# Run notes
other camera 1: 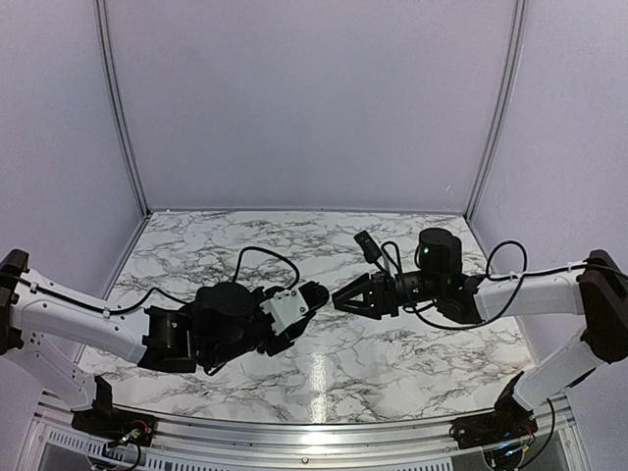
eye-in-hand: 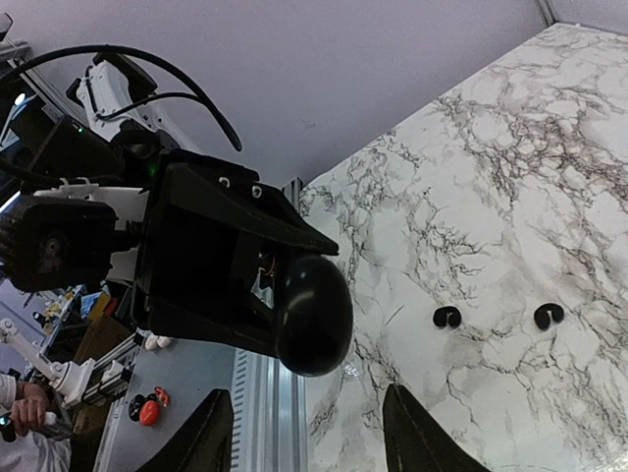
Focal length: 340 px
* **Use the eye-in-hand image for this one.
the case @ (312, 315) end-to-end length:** 38 millimeters.
